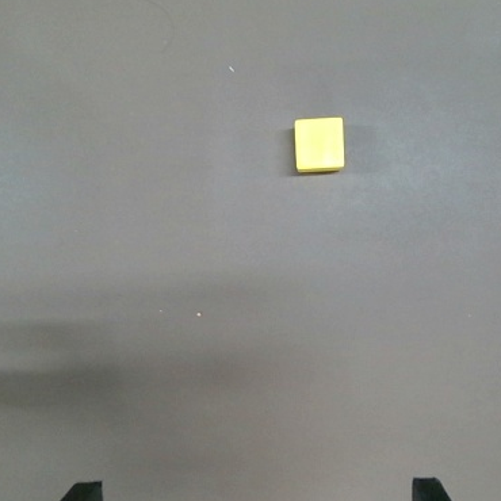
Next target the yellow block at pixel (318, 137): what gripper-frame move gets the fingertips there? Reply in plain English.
Head 1.6 inches to the right, 7.1 inches up and 15.6 inches forward.
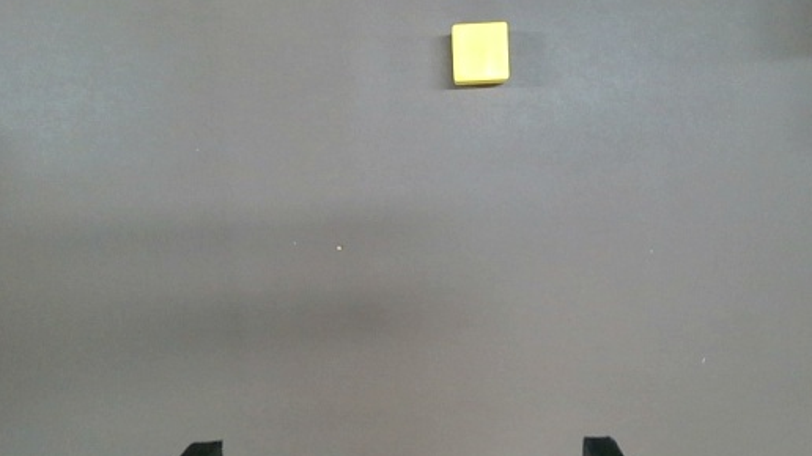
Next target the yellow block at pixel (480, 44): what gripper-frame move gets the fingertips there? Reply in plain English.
Head 1.8 inches to the right, 7.0 inches up and 15.7 inches forward.
